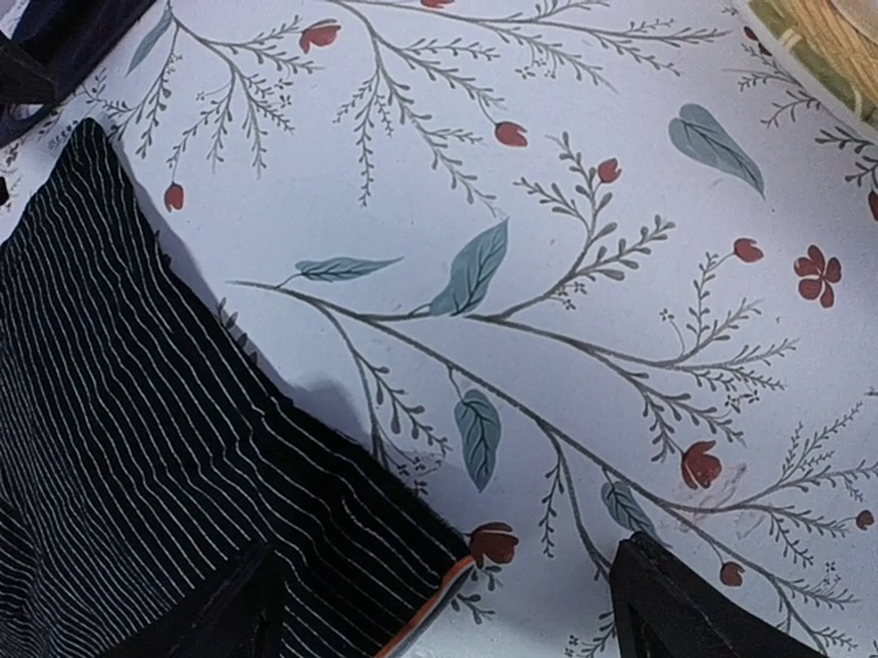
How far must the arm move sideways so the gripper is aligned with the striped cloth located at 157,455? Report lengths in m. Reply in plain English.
Relative to the jaws, the side-to-side position of the striped cloth located at 157,455 is 0.085 meters to the left.
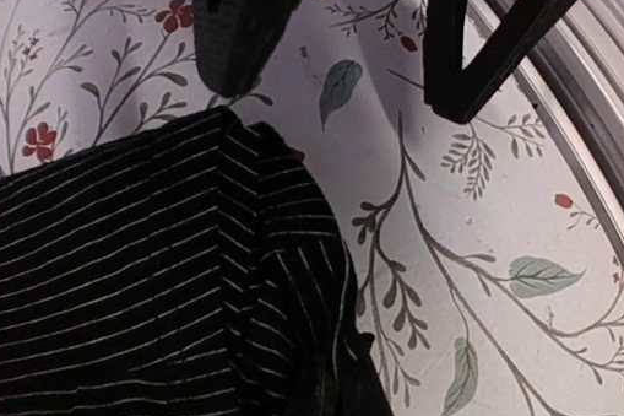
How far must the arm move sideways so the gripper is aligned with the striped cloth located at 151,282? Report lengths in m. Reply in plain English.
Relative to the jaws, the side-to-side position of the striped cloth located at 151,282 is 0.049 meters to the left.
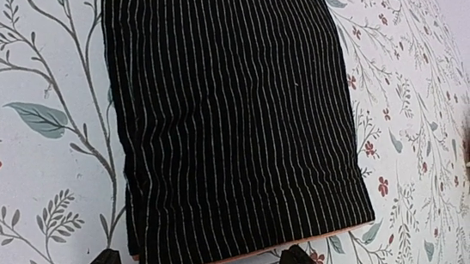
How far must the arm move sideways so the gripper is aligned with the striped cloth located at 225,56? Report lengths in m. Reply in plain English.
Relative to the jaws, the side-to-side position of the striped cloth located at 225,56 is 0.016 meters to the right.
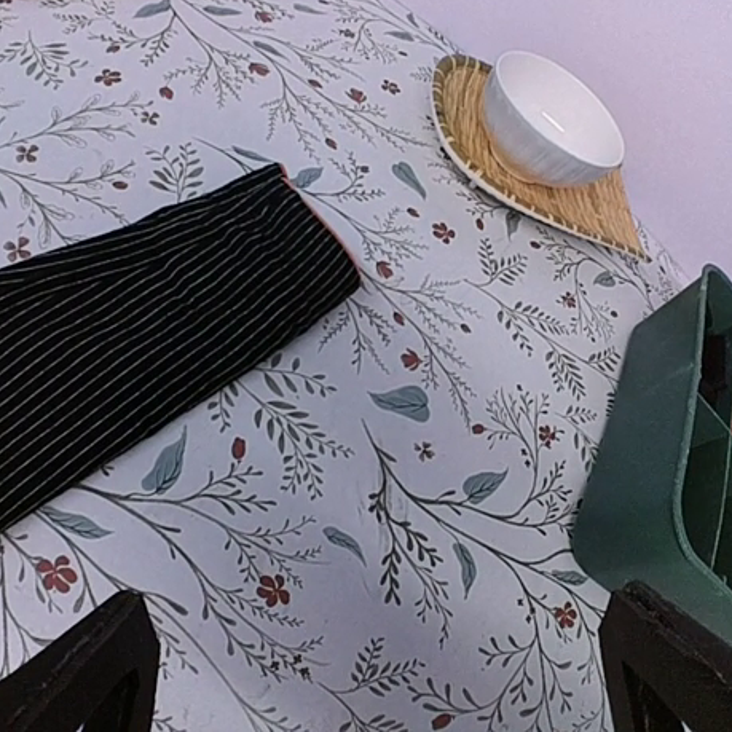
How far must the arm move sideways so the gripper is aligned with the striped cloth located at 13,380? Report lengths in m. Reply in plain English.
Relative to the jaws, the side-to-side position of the striped cloth located at 13,380 is 0.142 meters to the left.
